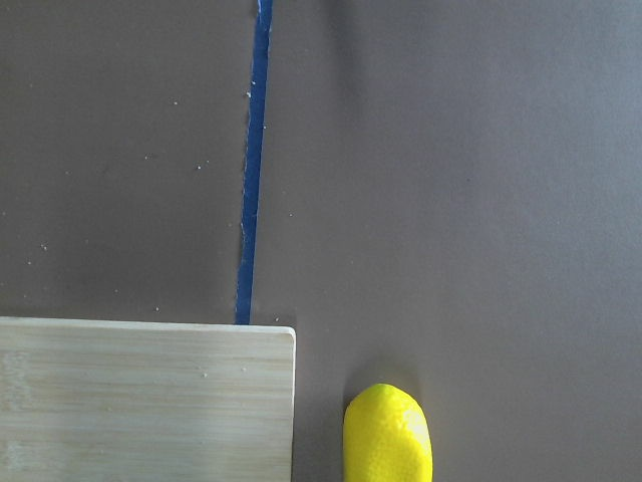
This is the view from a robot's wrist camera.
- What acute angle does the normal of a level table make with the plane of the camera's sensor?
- about 87 deg
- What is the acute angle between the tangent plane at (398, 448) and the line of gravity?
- about 82 deg
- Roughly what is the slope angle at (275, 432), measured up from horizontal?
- about 2 deg
